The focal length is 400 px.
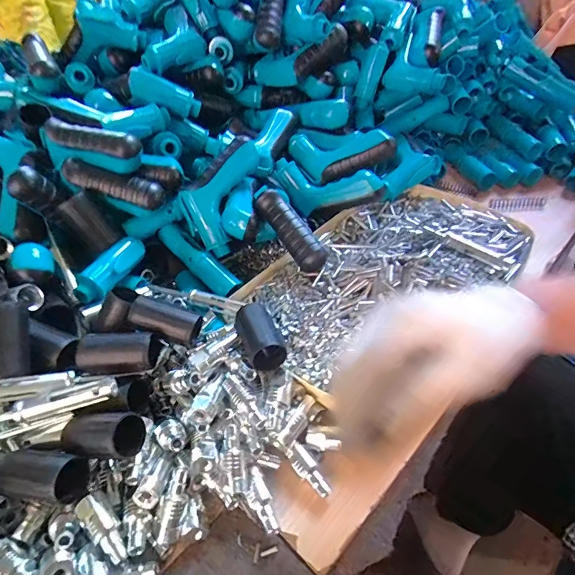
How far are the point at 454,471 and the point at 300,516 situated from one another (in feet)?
1.173

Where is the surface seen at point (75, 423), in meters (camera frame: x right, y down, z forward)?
(-0.173, 0.111, 0.323)

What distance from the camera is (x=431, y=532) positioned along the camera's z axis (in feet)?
2.328

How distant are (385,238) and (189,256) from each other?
9.62 inches

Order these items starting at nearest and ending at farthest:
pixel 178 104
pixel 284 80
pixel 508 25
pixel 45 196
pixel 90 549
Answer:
pixel 90 549 → pixel 45 196 → pixel 178 104 → pixel 284 80 → pixel 508 25

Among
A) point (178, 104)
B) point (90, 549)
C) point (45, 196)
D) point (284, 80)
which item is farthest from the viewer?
point (284, 80)

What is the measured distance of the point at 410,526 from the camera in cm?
81.9

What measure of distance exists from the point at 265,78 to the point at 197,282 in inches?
13.18

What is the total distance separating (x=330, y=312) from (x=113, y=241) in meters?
0.250

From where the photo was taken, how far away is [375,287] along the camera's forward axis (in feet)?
1.287

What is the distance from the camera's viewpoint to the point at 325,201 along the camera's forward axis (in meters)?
0.514

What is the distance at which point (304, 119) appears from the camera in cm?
58.2

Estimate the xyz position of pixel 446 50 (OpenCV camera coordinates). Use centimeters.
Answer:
(24.3, -36.3, 60.7)

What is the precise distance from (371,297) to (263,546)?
0.231 m

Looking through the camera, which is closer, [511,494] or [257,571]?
[257,571]

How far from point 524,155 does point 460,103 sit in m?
0.134

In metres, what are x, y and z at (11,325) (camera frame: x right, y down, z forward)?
(-0.227, 0.031, 0.326)

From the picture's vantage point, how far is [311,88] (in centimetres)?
60.0

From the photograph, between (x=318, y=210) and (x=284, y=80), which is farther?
(x=284, y=80)

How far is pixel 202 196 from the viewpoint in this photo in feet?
1.485

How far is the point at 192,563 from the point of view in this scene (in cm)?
31.3

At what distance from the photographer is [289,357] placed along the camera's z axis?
37.3 cm

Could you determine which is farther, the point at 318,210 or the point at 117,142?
the point at 318,210
